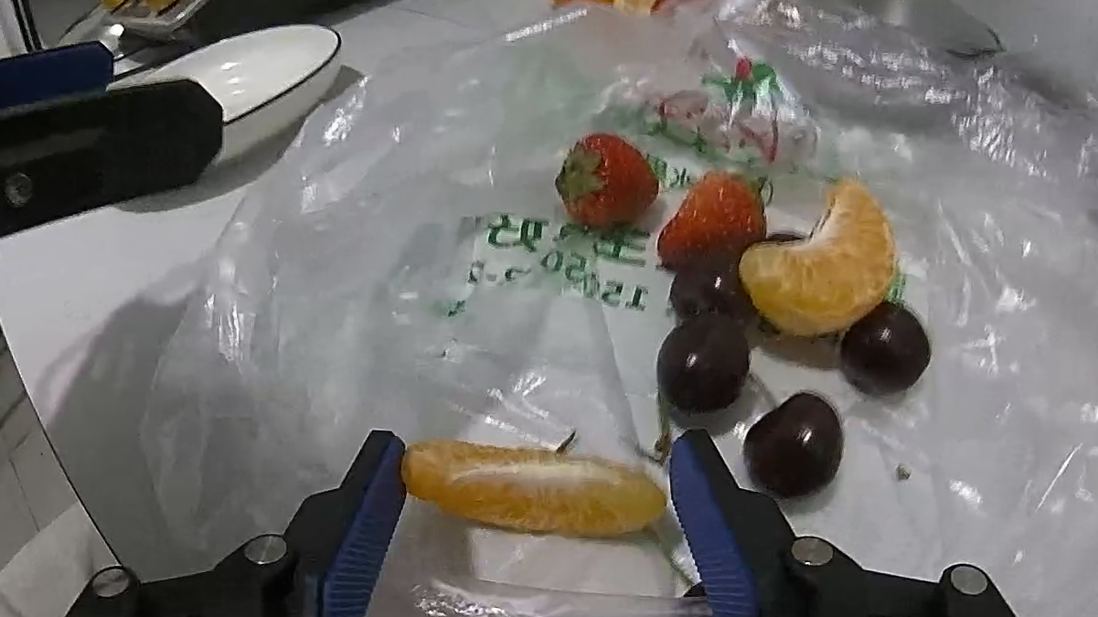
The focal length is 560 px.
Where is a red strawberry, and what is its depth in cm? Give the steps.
Position in the image: (603, 183)
Endpoints: (571, 150), (639, 217)
Apparent size = √((639 - 571)² + (217 - 150)²) = 95 px
True size ≈ 3.5 cm
Depth = focal length × true size / apparent size = 560 × 3.5 / 95 = 20.6 cm
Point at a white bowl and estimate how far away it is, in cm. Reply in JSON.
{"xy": [269, 76], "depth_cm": 33.8}
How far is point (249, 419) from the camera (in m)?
0.153
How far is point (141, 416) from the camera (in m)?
0.155
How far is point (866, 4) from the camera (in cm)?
29.2
